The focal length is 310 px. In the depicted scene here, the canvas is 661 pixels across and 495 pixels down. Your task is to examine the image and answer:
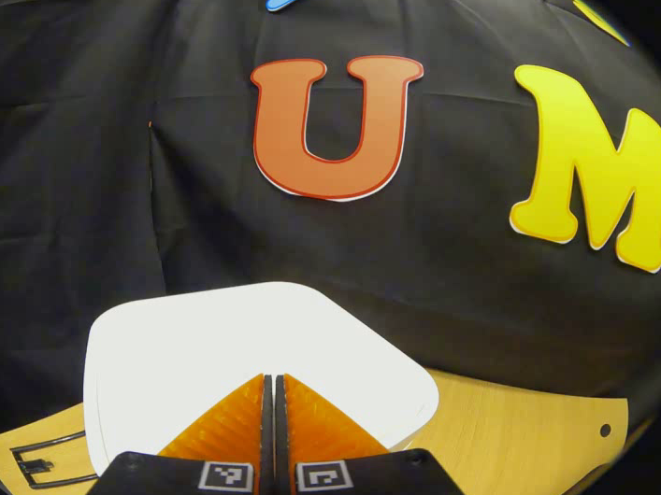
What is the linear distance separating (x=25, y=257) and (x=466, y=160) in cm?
88.3

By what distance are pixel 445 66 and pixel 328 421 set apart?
1.654ft

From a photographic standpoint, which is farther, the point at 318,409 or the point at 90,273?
the point at 90,273

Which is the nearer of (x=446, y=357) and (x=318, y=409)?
(x=318, y=409)

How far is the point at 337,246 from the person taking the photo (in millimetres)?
490

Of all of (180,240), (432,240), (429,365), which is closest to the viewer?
(432,240)

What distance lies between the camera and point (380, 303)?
491 millimetres

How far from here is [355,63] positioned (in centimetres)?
40.2

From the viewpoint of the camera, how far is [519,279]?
1.286 feet

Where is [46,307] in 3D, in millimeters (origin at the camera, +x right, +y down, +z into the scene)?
(-671, 159, 459)

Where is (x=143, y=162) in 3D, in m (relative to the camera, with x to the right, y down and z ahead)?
(-0.416, -0.229, 0.562)

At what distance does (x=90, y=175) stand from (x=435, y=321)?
2.517 ft

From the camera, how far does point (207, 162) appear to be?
53.3 centimetres

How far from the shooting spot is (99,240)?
0.535 m

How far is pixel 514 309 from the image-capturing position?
1.333 ft

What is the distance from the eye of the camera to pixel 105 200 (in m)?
0.522

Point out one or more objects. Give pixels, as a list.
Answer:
- white garbage bin [206,346]

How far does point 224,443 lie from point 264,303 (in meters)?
0.184
